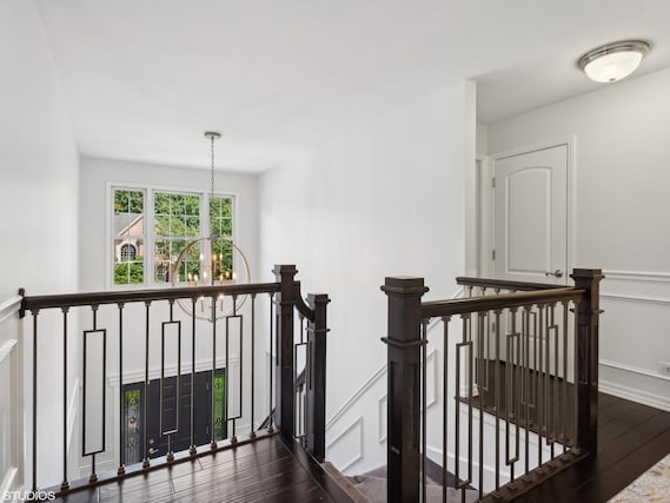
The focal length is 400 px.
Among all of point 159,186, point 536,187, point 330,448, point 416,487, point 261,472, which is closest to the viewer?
point 416,487

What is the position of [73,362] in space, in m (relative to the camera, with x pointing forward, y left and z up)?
(4.49, 2.92, -1.24)

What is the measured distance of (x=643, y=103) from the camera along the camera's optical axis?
2.90 m

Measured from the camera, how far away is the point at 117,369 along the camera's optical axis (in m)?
5.89

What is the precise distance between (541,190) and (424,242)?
3.96 feet

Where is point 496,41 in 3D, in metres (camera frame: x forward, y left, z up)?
(2.43, -0.98, 1.28)

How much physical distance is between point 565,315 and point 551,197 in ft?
5.87

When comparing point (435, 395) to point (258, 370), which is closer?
point (435, 395)

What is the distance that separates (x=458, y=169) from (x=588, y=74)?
1002 millimetres

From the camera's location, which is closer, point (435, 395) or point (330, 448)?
point (435, 395)

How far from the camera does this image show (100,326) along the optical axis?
18.8 ft

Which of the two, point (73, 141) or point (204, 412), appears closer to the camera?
point (73, 141)

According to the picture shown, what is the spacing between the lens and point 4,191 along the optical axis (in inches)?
62.9

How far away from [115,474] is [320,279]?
10.6 ft

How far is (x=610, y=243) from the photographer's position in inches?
122

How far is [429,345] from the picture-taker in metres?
3.17

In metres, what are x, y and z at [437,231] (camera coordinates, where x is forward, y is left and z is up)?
(3.19, -0.82, 0.16)

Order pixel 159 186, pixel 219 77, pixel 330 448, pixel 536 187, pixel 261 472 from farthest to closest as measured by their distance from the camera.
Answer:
pixel 159 186 > pixel 330 448 > pixel 536 187 > pixel 219 77 > pixel 261 472

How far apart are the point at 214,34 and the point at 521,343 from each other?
244 cm

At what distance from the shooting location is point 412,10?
2.11m

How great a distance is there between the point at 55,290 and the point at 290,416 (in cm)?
203

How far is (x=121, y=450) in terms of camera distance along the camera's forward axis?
6.61 feet

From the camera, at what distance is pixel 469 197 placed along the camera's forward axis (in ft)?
9.63
